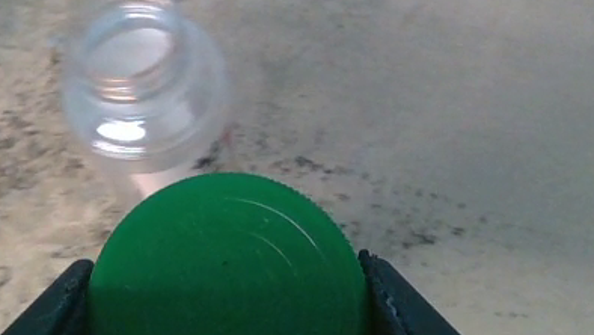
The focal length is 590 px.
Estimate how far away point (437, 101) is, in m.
0.320
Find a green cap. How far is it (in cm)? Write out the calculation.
Position in the image: (229, 304)
Edge pixels: (89, 313), (367, 313)
Size in the image = 367 - 89 = 278 px
Real size ~ 3.8 cm
Distance = focal length * real size / size in the image = 590 * 3.8 / 278 = 8.1 cm
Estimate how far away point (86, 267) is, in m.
0.088
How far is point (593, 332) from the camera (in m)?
0.259
